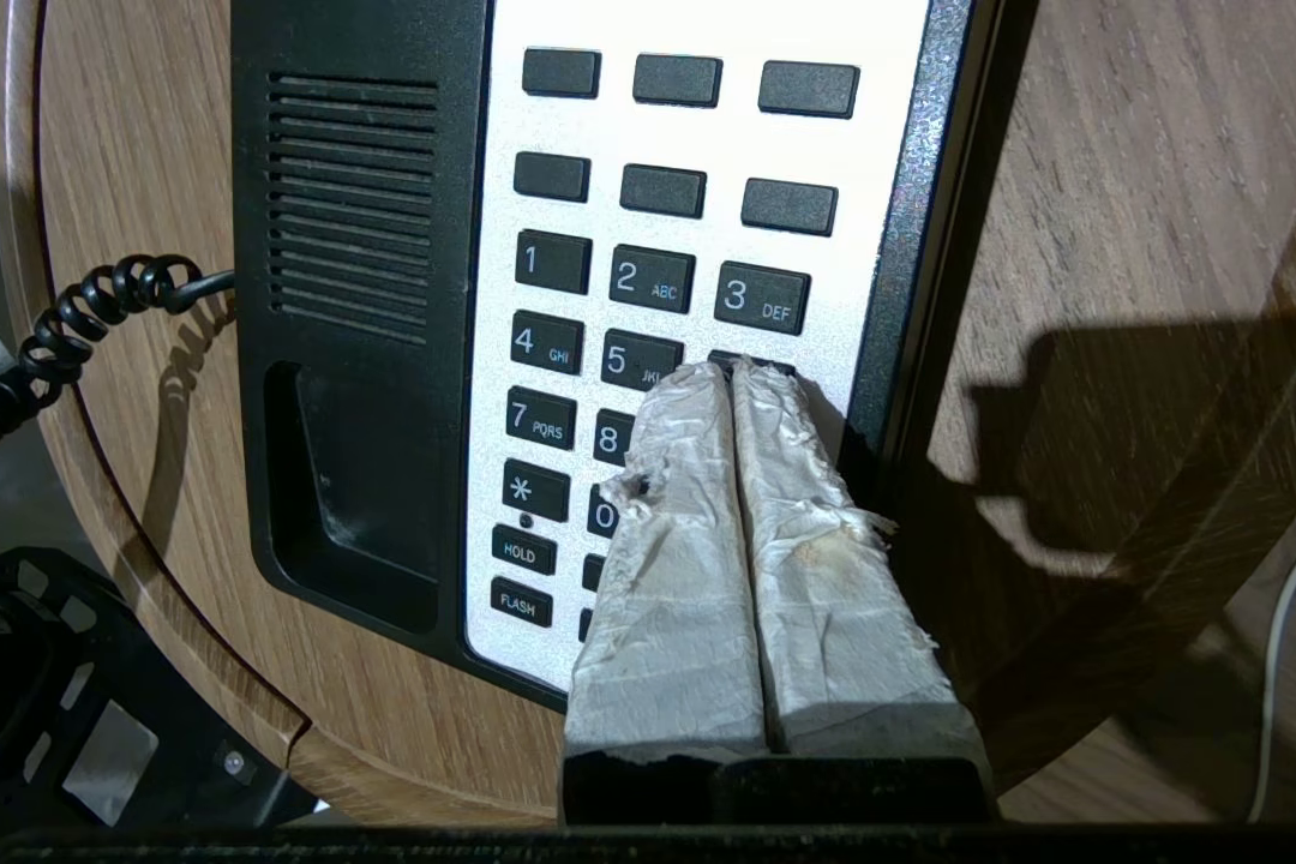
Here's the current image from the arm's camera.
Width across the keys, please. In m, please. Return JSON. -> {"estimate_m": 0.010}
